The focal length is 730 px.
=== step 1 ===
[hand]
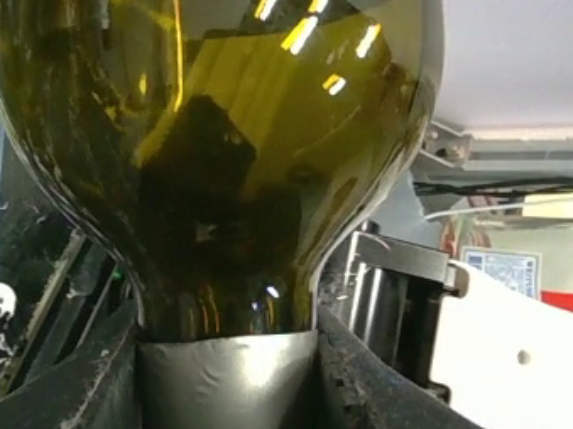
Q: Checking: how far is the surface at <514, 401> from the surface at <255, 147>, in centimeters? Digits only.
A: 21.5
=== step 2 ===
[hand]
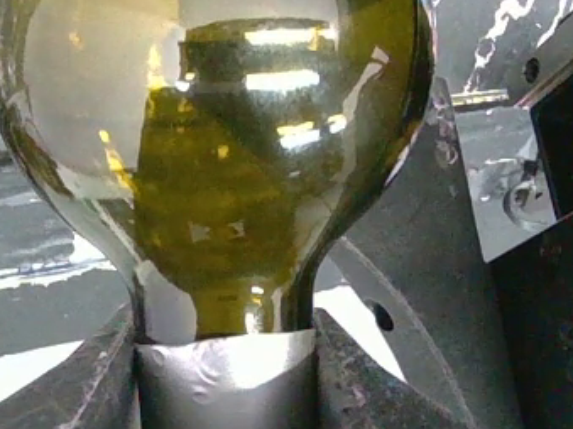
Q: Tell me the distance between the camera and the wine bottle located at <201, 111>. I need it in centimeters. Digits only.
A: 9.3
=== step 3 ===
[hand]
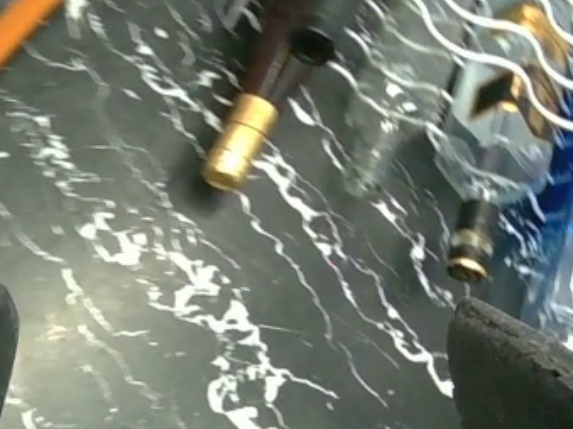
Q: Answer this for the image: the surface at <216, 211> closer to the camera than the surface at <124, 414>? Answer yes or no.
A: No.
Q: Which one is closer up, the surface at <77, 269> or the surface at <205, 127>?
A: surface at <77, 269>
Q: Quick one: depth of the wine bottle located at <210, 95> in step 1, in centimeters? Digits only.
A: 9.2
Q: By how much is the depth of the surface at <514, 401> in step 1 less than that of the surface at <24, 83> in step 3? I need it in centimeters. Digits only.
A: 20.3
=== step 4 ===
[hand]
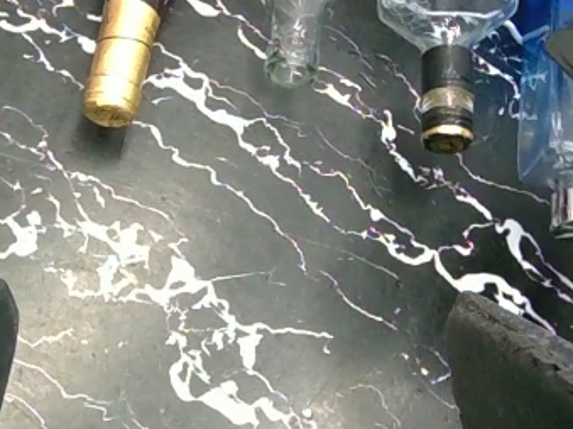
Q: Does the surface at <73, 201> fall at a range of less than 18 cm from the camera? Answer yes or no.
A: No.
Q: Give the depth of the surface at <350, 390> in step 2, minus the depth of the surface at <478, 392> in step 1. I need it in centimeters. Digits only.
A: -17.9
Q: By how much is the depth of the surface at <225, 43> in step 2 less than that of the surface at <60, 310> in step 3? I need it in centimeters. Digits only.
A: 34.8
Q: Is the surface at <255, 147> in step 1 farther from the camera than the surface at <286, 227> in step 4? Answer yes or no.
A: No.
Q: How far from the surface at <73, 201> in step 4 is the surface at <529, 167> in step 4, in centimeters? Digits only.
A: 27.6
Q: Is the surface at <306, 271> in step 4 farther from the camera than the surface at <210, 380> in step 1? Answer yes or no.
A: Yes.
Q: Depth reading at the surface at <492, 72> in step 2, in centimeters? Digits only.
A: 43.0
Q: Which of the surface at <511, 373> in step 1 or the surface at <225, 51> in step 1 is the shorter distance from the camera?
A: surface at <225, 51> in step 1
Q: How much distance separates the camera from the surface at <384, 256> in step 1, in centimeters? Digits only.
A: 27.2
